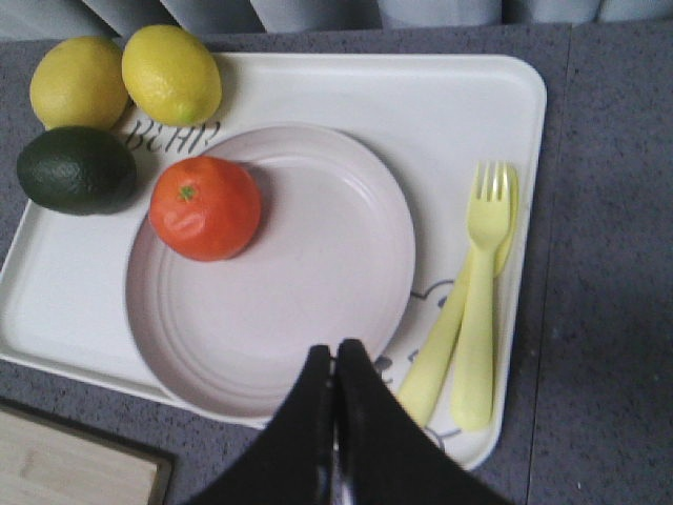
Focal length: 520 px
distance between the surface at (340, 487) and the surface at (388, 60)	321 millimetres
distance from the surface at (271, 347) to the surface at (95, 38)	270 millimetres
depth of the surface at (340, 487)	94 millimetres
the surface at (518, 425) or the surface at (211, 421) in front	The surface at (518, 425)
nearest pick (the surface at (95, 38), the surface at (271, 347))	The surface at (271, 347)
